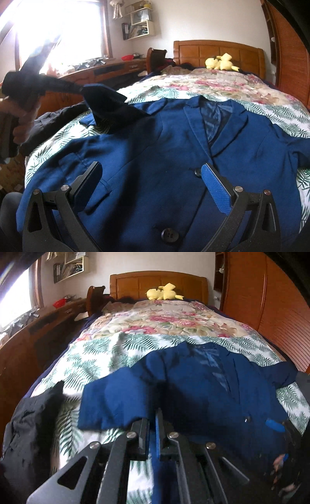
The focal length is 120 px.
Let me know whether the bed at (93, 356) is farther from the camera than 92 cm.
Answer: No.
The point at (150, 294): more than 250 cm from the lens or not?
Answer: No.
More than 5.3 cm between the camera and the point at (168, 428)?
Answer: Yes.
